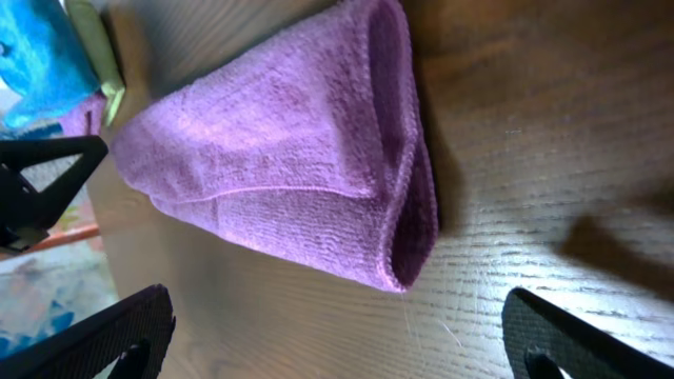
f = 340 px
Does hugging the right side of the frame give more or less clearance from the yellow-green cloth at (x=97, y=41) than hugging the left side? more
If I push the yellow-green cloth at (x=97, y=41) from its left side, will it move away from the centre or toward the centre of the photo? toward the centre
